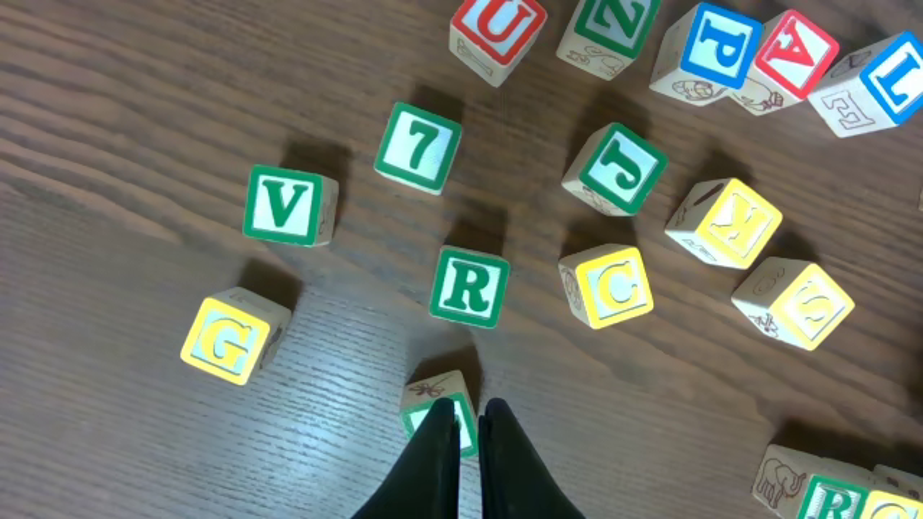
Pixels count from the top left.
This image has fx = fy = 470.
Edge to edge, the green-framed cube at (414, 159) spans 0.030m.
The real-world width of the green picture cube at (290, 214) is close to 0.035m.
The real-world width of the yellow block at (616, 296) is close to 0.030m.
